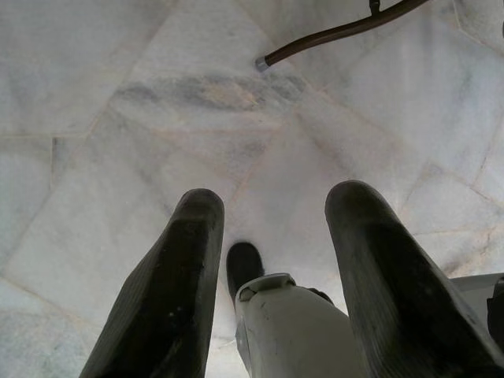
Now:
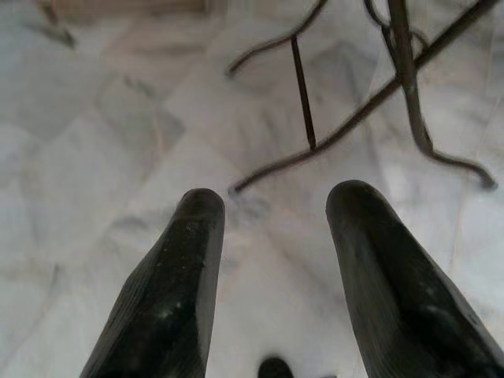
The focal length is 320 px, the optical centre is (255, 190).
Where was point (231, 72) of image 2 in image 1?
out of view
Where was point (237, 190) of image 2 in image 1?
[266, 59]
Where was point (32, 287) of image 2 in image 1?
[31, 161]
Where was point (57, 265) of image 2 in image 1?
[55, 138]
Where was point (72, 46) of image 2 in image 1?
out of view
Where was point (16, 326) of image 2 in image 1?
[23, 200]
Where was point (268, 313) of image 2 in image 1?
[294, 201]
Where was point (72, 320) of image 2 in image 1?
[85, 198]
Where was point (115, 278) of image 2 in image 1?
[126, 156]
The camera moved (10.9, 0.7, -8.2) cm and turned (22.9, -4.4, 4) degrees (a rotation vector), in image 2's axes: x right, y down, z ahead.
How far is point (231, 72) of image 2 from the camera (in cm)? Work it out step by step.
Same point in image 1: out of view, so can't triangulate
Depth by eye: about 95.8 cm
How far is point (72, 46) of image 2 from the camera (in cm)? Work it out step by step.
Same point in image 1: out of view, so can't triangulate
Depth by eye: about 104.2 cm
